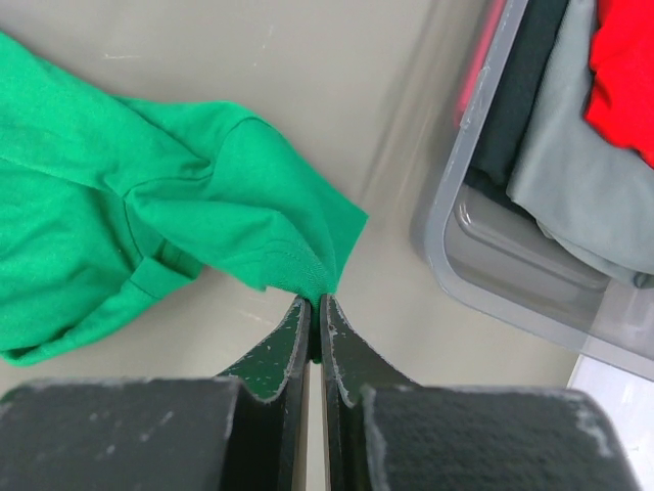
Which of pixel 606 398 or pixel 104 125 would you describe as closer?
pixel 104 125

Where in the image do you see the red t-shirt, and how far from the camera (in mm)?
(625, 72), 269 mm

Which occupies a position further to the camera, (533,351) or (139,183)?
(533,351)

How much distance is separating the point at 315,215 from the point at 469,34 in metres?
0.215

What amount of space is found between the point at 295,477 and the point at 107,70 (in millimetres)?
283

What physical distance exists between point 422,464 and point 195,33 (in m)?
0.308

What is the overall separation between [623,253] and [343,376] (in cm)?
33.5

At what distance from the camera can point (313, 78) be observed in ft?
0.963

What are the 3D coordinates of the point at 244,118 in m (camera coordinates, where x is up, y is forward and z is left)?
(0.078, 0.237, 0.049)

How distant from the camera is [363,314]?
31.1cm

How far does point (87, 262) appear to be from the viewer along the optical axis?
244 mm

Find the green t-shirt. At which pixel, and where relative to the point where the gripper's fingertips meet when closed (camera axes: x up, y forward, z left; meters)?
(153, 205), offset (0.045, 0.079, 0.095)

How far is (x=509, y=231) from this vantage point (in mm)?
341

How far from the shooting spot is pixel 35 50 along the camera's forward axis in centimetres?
24.8

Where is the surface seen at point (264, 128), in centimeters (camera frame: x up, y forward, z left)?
(7.2, 23.9, 3.7)

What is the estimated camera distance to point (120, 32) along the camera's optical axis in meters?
0.260

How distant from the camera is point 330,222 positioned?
26.4cm

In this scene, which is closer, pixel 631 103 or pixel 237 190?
pixel 237 190

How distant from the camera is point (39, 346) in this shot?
0.230 m
